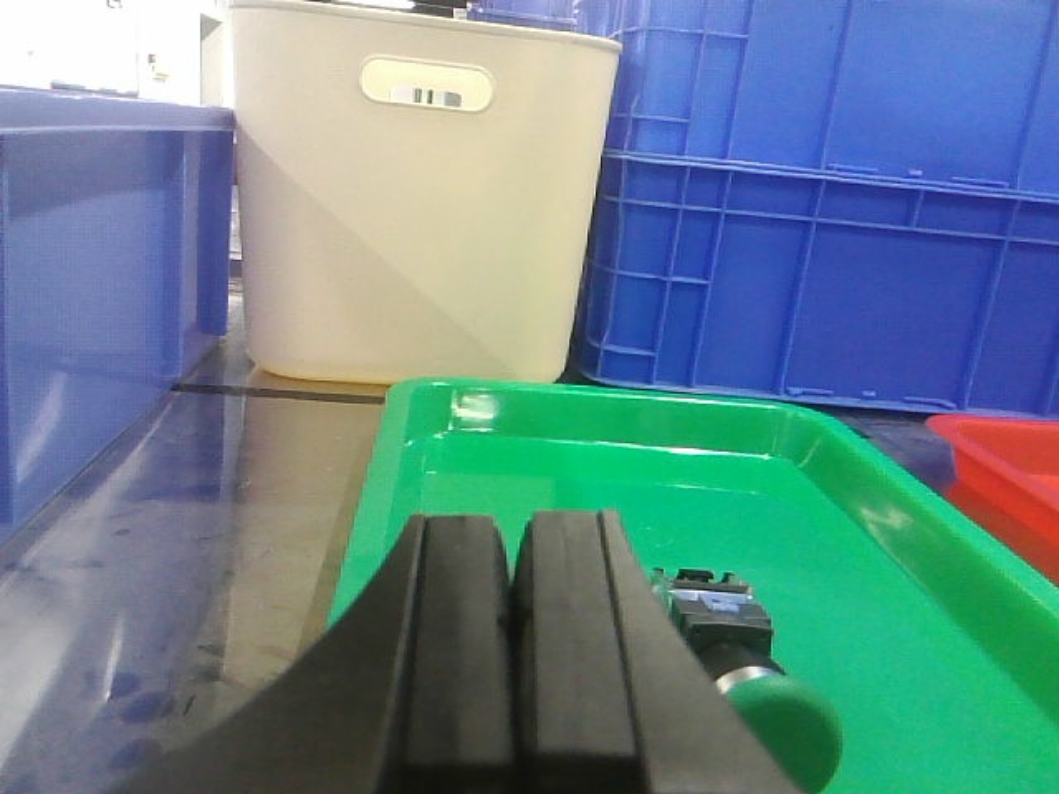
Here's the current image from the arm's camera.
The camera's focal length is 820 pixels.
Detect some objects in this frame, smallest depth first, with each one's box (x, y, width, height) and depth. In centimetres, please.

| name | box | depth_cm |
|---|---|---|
| green plastic tray | [333, 380, 726, 414] | 30.8 |
| blue plastic bin | [0, 88, 233, 451] | 38.5 |
| red plastic tray | [927, 414, 132, 170] | 41.8 |
| beige plastic bin | [232, 0, 387, 384] | 50.2 |
| blue plastic crate | [579, 0, 480, 194] | 54.2 |
| blue plastic crate | [577, 152, 482, 263] | 56.5 |

